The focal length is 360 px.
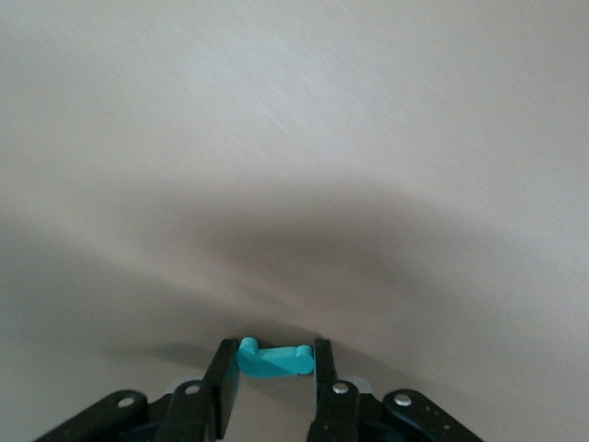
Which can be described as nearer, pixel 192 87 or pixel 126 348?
pixel 192 87

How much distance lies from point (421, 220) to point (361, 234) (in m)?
0.026

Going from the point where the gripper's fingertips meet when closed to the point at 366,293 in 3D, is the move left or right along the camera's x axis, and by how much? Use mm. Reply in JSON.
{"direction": "right", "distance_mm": 40}

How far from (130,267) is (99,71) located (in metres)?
0.082

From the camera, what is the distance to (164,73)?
0.142 metres

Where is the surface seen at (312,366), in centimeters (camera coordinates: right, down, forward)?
(0.6, 6.0, 15.0)

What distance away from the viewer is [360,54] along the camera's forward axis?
137mm

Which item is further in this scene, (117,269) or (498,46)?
(117,269)

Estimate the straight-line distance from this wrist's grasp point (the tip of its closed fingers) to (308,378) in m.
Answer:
0.017

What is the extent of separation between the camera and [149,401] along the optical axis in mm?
168

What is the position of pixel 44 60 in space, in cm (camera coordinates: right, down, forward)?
(-10.2, -6.6, 14.3)

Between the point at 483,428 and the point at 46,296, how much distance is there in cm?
21.0

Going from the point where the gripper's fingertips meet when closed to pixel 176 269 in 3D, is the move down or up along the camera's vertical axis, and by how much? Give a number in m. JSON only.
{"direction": "up", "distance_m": 0.043}

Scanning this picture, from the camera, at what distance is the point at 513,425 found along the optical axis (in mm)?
163

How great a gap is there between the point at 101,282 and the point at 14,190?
0.177ft

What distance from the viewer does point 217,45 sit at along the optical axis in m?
0.139

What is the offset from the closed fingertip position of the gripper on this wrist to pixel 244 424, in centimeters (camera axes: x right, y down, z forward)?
(-1.5, 3.3, 0.4)

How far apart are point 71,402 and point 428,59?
0.724ft

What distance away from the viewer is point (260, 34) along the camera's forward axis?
0.451 feet

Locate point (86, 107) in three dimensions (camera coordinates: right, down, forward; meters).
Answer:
(-0.086, -0.048, 0.145)

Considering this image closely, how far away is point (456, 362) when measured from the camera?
0.519 feet

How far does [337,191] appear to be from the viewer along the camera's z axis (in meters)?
0.147

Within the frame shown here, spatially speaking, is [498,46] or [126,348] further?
[126,348]

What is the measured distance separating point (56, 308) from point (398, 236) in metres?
0.156

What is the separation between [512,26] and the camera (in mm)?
133
